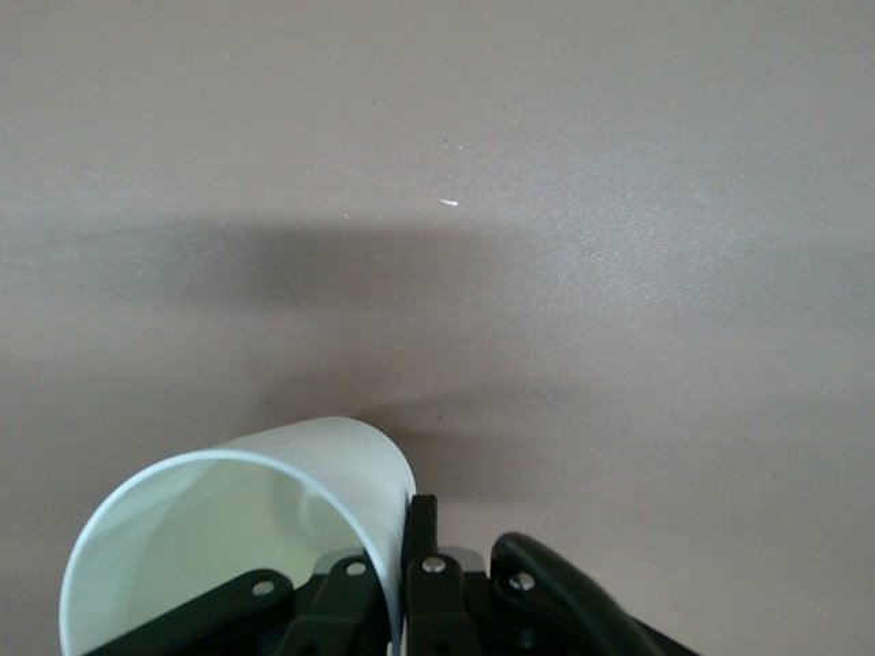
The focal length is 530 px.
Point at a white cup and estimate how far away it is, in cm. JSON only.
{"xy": [290, 495], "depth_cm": 19.7}
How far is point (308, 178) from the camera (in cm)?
19.8
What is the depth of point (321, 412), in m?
0.210
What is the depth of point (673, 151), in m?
0.192
